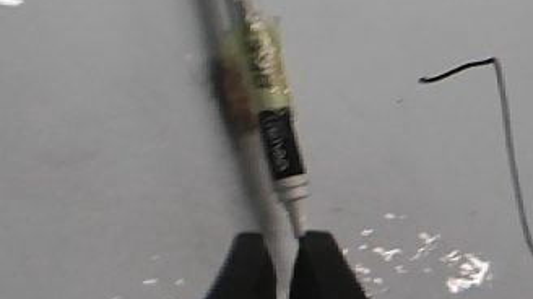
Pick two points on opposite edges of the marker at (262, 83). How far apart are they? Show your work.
True span ≈ 1.5 cm
Opposite edges: (246, 87), (284, 78)
Span in pixels = √((284 − 246)² + (87 − 78)²) = 39 px
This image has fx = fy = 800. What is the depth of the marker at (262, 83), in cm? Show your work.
Depth = focal length × true span ÷ span in pixels = 800 × 1.5 ÷ 39 = 30.8 cm
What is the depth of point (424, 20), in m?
0.393
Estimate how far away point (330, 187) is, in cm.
33.1
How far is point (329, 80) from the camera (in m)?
0.350
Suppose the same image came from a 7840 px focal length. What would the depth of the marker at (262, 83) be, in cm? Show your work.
Depth = focal length × true span ÷ span in pixels = 7840 × 1.5 ÷ 39 = 301.5 cm
